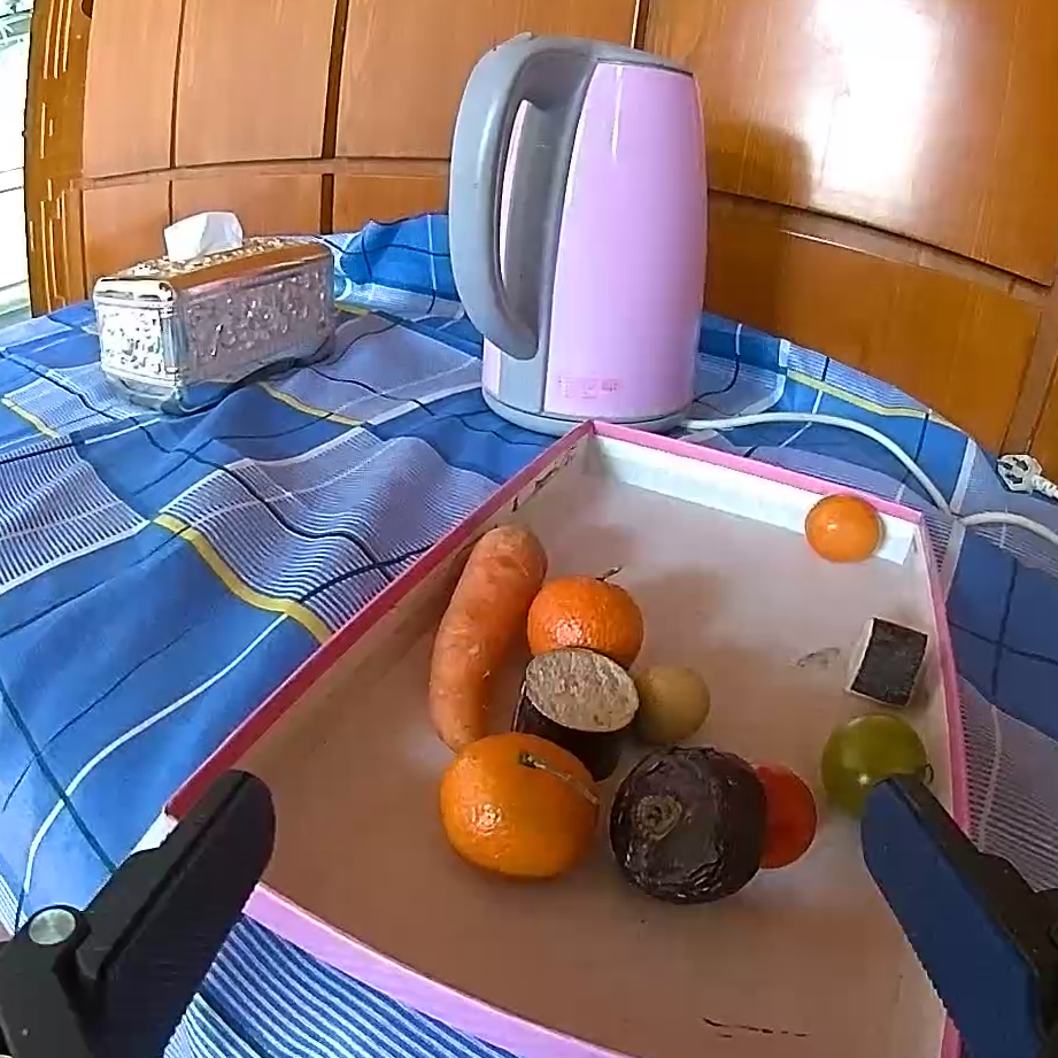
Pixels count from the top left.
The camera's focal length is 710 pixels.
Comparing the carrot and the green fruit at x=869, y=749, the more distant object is the carrot.
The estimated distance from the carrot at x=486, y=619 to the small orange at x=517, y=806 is 8.1cm.
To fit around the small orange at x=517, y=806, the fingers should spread 3.8cm.
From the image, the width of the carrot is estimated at 2.5cm.
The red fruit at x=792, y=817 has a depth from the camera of 17.1cm.
